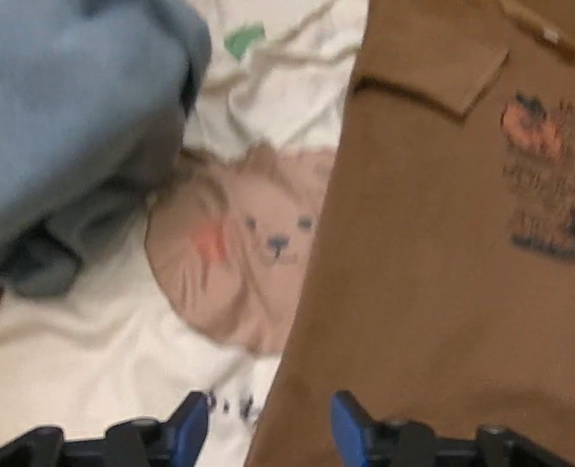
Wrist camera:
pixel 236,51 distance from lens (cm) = 40.1
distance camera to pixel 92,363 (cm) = 25.9
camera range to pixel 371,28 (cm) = 44.4
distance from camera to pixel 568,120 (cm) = 43.0
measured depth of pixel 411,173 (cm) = 35.8
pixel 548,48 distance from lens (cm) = 49.7
